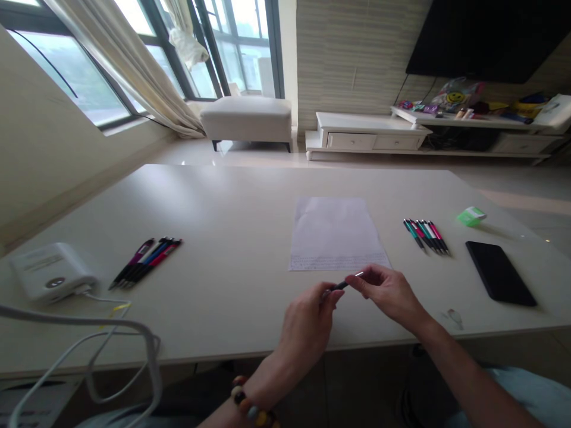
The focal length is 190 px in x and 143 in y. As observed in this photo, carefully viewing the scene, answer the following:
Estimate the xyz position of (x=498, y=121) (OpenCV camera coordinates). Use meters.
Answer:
(1.642, -0.960, 1.142)

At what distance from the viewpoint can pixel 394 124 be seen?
1.418m

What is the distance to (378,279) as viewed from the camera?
0.272 m

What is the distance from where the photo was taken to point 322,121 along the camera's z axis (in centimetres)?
142.1

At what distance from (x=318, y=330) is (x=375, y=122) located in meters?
1.882

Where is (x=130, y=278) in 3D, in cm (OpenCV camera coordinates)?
(-27.3, 15.4, 40.8)

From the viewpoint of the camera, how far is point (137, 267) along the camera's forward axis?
42.5 cm

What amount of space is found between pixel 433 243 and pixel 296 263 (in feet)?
1.084

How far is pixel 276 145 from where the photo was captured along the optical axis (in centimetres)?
176.3

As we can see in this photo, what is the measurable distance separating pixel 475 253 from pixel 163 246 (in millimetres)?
686

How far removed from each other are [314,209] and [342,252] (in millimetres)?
184

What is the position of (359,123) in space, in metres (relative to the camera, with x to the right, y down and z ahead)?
(0.596, -0.978, 1.419)

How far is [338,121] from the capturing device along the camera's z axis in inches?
56.21

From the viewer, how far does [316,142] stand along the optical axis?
157.0cm

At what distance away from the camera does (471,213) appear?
16.20 inches

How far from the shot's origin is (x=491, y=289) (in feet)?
0.981
